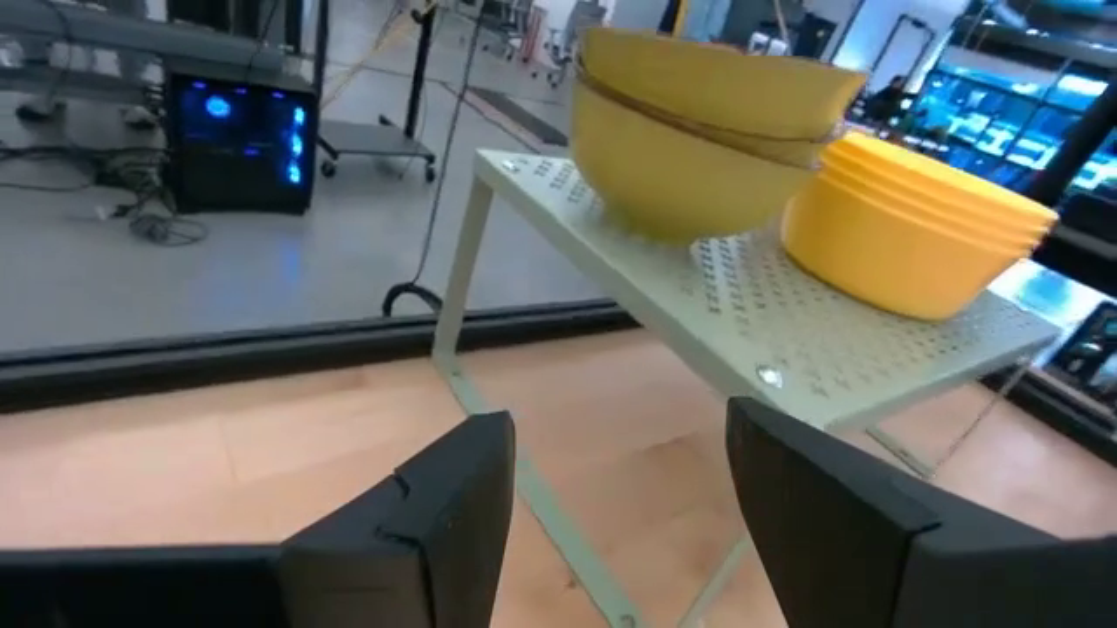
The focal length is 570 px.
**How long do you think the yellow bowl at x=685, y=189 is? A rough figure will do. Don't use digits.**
Four inches.

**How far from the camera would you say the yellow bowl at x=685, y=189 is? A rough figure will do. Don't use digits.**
Nine inches.

